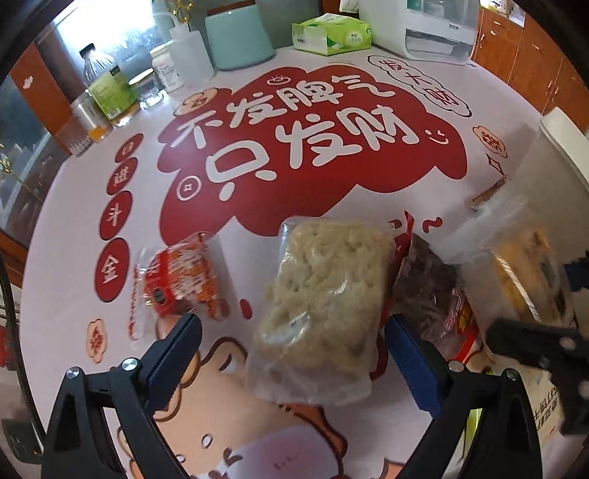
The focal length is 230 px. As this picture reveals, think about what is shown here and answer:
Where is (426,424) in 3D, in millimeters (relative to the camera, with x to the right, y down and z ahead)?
(81, 110, 89)

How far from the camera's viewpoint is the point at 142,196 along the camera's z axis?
0.658 feet

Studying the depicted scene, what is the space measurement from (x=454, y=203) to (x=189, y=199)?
225 millimetres

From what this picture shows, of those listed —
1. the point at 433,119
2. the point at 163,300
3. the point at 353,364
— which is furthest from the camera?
the point at 433,119

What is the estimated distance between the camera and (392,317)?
0.332ft

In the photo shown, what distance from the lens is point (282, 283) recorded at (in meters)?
0.114

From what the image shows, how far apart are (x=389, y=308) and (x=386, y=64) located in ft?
1.316

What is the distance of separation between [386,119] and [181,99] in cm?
31.7

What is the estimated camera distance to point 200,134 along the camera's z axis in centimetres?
23.4

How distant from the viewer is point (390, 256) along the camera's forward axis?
4.47 inches

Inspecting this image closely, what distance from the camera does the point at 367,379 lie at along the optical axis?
0.091 meters

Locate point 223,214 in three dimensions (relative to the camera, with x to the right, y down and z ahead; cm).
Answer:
(-5.5, -2.0, 17.4)

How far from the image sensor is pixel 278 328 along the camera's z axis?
0.103 meters

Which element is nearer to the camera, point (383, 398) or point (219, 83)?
point (383, 398)

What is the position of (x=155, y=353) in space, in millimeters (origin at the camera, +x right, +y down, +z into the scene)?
(-54, 43, 70)

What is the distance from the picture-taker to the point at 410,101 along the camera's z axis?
231mm

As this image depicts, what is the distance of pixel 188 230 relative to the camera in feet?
0.563

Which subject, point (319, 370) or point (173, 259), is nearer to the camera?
point (319, 370)

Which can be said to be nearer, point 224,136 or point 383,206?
point 383,206

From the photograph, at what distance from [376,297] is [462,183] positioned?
15.1cm

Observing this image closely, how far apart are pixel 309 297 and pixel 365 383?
5.1 centimetres

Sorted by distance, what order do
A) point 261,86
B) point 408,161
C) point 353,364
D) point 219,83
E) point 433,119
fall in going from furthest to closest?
point 219,83
point 261,86
point 433,119
point 408,161
point 353,364
